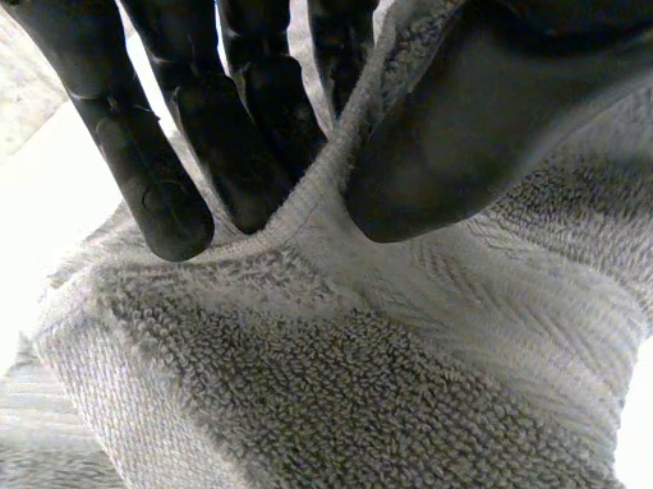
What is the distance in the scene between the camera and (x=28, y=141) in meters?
0.571

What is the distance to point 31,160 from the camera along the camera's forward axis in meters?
0.537

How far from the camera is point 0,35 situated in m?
0.541

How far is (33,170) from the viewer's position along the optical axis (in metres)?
0.519

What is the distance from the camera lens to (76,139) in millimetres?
520

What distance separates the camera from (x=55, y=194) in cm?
47.1

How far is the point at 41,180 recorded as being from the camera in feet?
1.636

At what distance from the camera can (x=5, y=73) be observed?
54.8 centimetres

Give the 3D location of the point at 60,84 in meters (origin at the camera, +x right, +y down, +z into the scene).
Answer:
(-0.315, -0.190, 0.591)

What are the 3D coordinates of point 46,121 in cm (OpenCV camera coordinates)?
(-32.8, -14.4, 58.4)

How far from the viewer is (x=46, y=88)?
581mm
